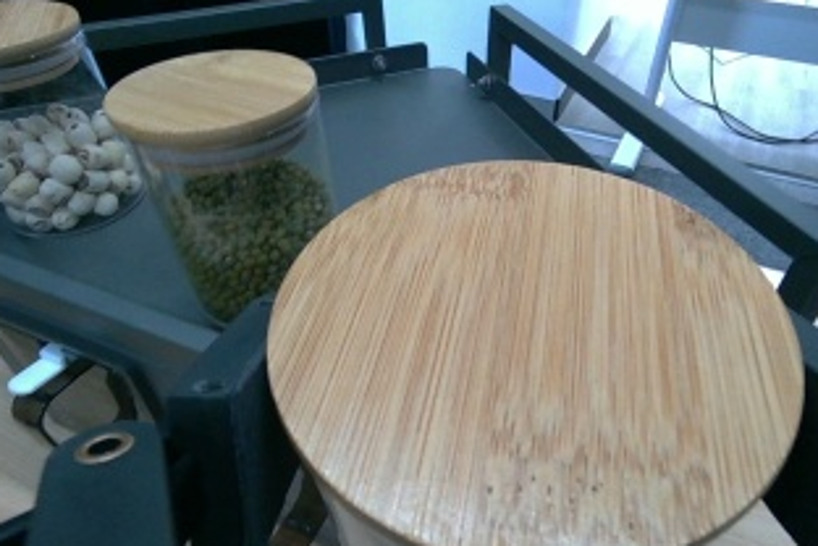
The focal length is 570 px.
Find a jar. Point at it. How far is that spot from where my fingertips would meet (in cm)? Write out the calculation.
Where the fingertips would meet: pixel (502, 321), depth ≈ 11.2 cm
Jar: pixel (213, 111), depth ≈ 17.2 cm
Forward = object depth - fingertip depth = 17.2 - 11.2 = 6.0 cm
Right of the fingertips ≈ -8.3 cm
Down from the fingertips ≈ -6.0 cm
Straight-line distance = √(forward² + right² + down²) = √(6.0² + (-8.3)² + (-6.0)²) = 11.9 cm
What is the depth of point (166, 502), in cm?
5.6
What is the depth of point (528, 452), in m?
0.06
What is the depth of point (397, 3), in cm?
173.5
